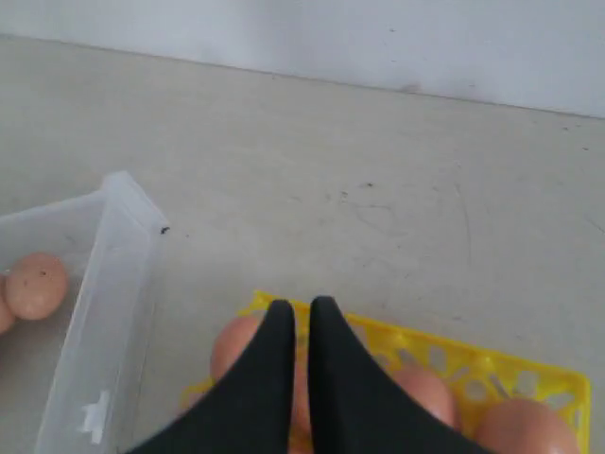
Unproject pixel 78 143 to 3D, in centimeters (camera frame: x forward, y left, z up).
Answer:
(55.1, 26.0, 7.5)

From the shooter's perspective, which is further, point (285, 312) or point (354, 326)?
point (354, 326)

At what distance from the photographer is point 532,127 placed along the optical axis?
38.6cm

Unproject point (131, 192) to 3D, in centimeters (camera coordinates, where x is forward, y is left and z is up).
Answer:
(38.5, 13.9, 1.2)

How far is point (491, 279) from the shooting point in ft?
1.039

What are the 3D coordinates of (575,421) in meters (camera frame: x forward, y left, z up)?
(0.228, -0.133, -0.104)

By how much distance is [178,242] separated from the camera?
41.2 cm

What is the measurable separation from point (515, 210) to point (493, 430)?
18.1 centimetres

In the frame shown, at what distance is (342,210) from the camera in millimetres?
386

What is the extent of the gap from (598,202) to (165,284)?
1.091ft

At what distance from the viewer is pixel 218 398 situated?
2.90 inches

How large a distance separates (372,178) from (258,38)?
0.723ft

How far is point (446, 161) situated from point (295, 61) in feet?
0.686

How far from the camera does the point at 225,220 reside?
41.3cm

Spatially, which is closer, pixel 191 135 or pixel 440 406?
pixel 440 406

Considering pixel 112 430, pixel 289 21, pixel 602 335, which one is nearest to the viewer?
pixel 602 335

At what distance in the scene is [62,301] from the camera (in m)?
0.399

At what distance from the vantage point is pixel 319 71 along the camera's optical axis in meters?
0.496

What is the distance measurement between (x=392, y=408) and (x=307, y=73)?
0.470m

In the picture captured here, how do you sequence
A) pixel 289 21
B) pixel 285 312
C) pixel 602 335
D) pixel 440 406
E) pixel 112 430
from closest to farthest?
pixel 285 312 < pixel 440 406 < pixel 602 335 < pixel 112 430 < pixel 289 21

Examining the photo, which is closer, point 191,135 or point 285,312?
point 285,312

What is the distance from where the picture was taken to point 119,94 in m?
0.596

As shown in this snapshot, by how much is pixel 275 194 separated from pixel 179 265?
0.103 m
